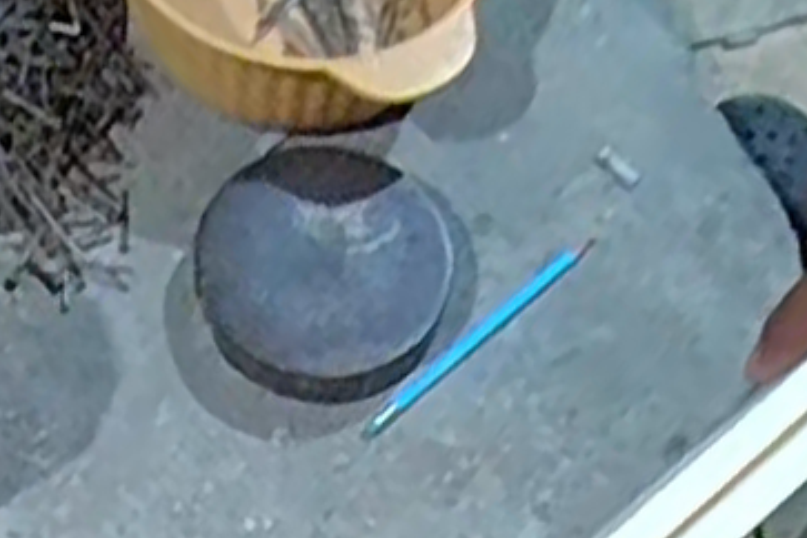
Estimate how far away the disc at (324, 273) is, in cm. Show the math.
Endpoints: (192, 264), (455, 264)
Actual size ≈ 14.0 cm
Size in pixels = 455 - 192 = 263 px
Focal length ≈ 1430 px
Depth = focal length · actual size / size in pixels = 1430 · 14.0 / 263 = 76.1 cm
